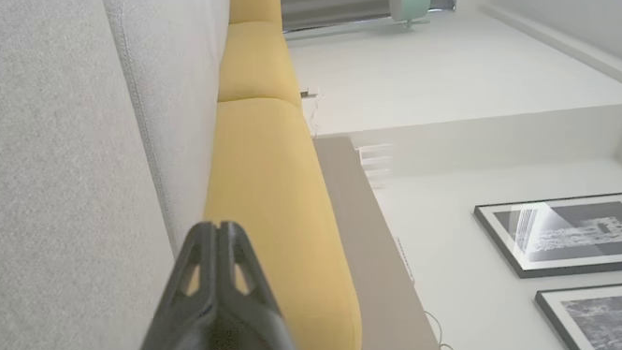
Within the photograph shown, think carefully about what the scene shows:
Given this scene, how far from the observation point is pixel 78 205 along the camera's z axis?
280 millimetres

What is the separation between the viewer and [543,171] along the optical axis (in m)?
2.385

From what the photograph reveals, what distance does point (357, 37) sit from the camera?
356.9cm

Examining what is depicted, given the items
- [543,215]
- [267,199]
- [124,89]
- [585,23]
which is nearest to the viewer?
[124,89]

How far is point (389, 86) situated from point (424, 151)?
1.776ft

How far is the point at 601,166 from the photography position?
240.9cm

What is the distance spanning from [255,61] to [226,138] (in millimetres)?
762

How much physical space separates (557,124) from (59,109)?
244.7cm

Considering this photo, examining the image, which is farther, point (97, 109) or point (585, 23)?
point (585, 23)

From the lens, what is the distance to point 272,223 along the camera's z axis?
3.637 feet

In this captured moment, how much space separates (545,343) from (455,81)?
1531 mm

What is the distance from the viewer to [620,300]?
165.7 cm

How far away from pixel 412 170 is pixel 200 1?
1.460 meters

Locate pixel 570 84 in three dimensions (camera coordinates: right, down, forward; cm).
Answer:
(126.8, -44.6, 257.9)

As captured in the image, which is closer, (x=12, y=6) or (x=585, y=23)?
(x=12, y=6)

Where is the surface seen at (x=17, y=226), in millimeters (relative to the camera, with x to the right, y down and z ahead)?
(-151, 26, 211)

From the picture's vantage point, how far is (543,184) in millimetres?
2288

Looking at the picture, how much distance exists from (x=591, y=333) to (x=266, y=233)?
43.64 inches

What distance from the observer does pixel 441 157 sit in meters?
2.350

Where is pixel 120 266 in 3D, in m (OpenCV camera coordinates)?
(-0.152, 0.073, 0.344)

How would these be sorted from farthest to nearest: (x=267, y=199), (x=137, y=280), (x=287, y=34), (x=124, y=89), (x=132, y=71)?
(x=287, y=34) → (x=267, y=199) → (x=132, y=71) → (x=124, y=89) → (x=137, y=280)

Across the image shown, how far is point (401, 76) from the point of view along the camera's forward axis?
9.221 ft

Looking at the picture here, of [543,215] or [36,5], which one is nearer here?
[36,5]
